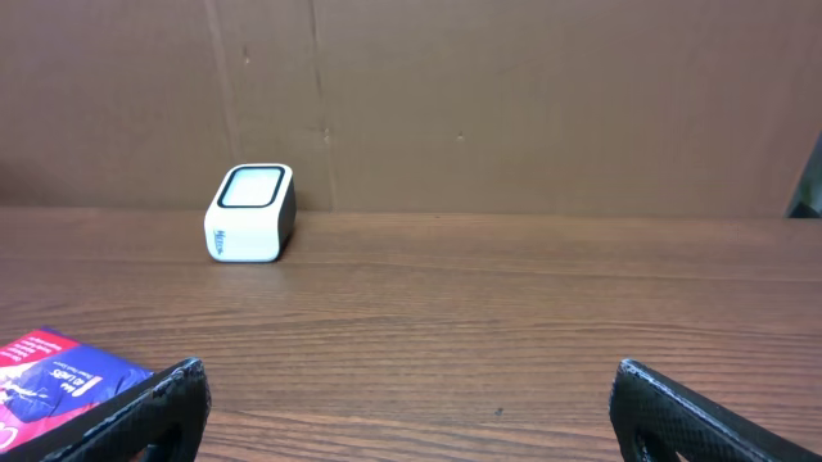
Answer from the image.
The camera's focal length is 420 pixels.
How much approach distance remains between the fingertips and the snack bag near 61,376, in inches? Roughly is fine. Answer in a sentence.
The along-axis distance from the fingertips to the snack bag near 61,376 works out to 5 in.
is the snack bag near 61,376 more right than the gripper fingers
nope
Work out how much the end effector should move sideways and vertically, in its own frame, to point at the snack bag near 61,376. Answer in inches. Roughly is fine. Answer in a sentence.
The alignment correction needed for the snack bag near 61,376 in the tool frame is 9 in left and 5 in down.
